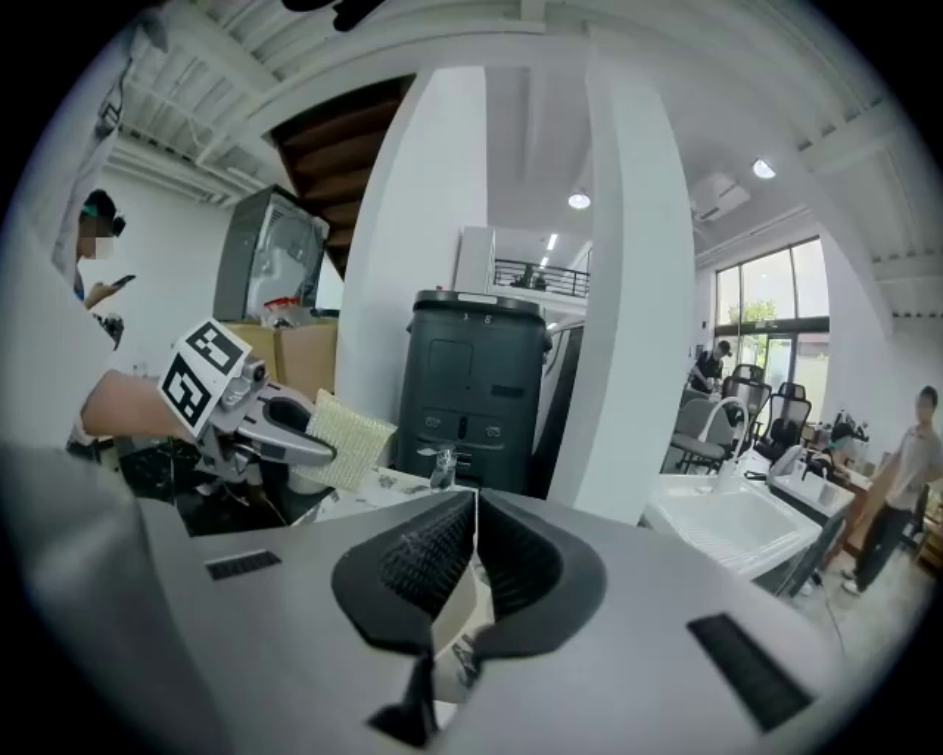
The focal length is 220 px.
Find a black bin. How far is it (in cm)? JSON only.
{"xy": [476, 388], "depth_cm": 81.4}
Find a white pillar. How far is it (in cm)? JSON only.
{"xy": [632, 294], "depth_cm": 41.7}
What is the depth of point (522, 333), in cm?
78.8
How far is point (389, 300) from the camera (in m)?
0.933
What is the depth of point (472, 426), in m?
0.830
